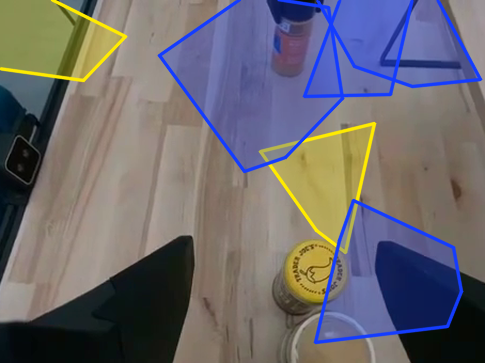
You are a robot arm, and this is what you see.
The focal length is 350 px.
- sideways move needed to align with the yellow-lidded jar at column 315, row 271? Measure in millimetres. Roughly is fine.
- Measured left/right from the fingertips, the yellow-lidded jar at column 315, row 271 sits 34 mm right.
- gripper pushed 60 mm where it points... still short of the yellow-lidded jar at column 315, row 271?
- yes
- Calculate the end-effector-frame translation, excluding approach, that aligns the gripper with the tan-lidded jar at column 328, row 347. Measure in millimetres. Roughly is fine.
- To point right at the tan-lidded jar at column 328, row 347, I need to shift 40 mm right and 127 mm down.
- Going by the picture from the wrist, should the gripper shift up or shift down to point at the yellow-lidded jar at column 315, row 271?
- In the camera picture, the jaws need to travel toward the yellow-lidded jar at column 315, row 271 by going down.
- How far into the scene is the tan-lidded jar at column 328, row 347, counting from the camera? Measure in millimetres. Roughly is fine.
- Seen from the camera, the tan-lidded jar at column 328, row 347 lies at a depth of 239 mm.
